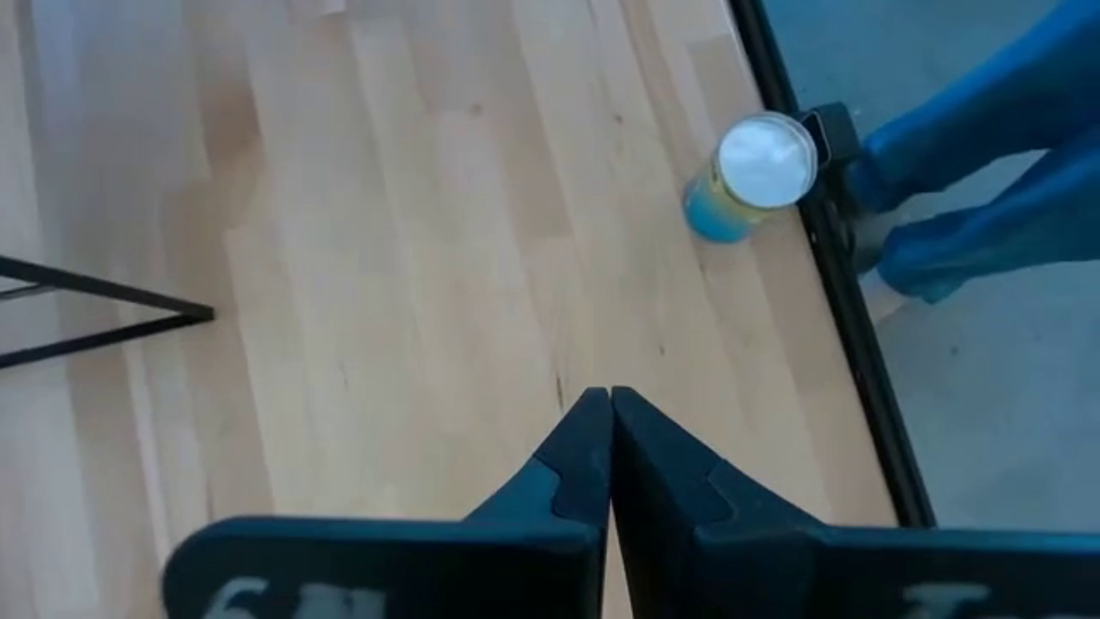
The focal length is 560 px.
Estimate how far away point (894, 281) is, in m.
1.167
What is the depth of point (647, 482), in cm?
7.6
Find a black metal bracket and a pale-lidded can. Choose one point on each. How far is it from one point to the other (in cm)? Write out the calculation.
Black metal bracket: pixel (43, 281), depth: about 30.2 cm
Pale-lidded can: pixel (758, 174), depth: about 36.8 cm
Difference in the image plane: about 42.2 cm
Depth difference = 36.8 - 30.2 = 6.6 cm
Straight-line distance = sqrt(difference in the image plane^2 + depth difference^2) = sqrt(42.2^2 + 6.6^2) = 42.7 cm
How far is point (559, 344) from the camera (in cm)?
45.1
